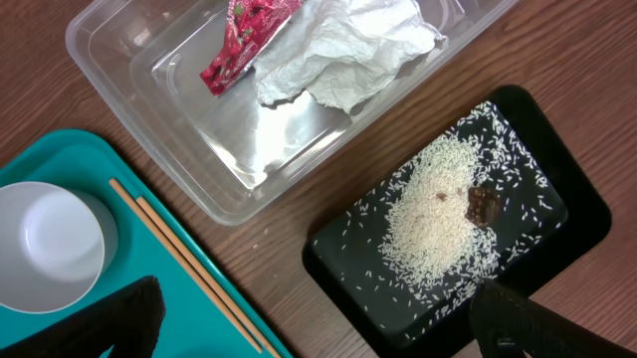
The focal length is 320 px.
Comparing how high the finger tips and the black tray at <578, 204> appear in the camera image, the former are lower.
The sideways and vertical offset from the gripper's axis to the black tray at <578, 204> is 28.1 cm to the right and 9.7 cm down.
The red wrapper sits 28.7 cm from the camera.
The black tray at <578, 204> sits 34.3 cm from the camera.
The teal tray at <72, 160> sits 32.5 cm from the camera.
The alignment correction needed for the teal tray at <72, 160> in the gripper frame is 24.9 cm to the left and 4.8 cm down.
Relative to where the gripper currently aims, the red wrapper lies 5.4 cm to the left and 8.3 cm up.
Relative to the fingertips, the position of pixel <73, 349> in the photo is lower.
